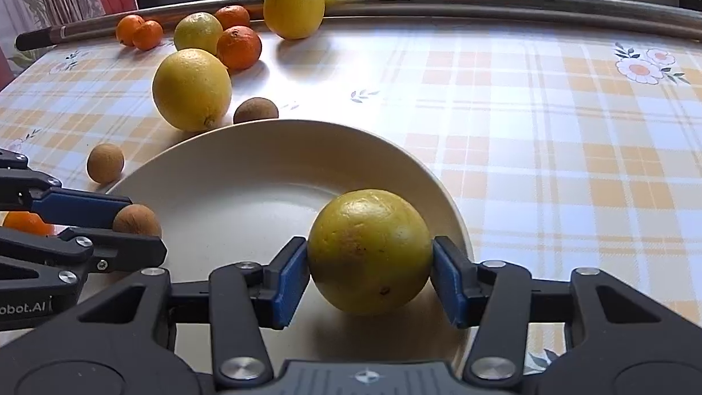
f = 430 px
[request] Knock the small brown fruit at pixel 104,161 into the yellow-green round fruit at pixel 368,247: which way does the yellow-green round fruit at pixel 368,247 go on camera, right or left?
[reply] right
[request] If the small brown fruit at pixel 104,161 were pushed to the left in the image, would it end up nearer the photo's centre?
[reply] no
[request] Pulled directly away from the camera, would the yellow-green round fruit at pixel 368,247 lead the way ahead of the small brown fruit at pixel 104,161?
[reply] no
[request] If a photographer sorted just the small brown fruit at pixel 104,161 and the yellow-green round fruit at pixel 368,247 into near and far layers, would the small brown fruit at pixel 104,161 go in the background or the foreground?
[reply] the background
